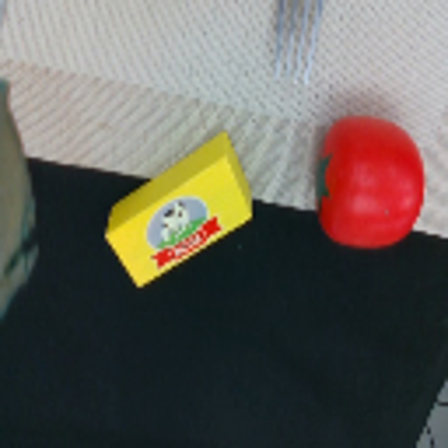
Determine the physical width of the tomato at pixel (372, 176). I need it in centimeters. Return JSON.
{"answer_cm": 5.1}
From the image, estimate how long the yellow block at pixel (204, 197) really is. I need it in centimeters. Return JSON.
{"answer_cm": 8.2}
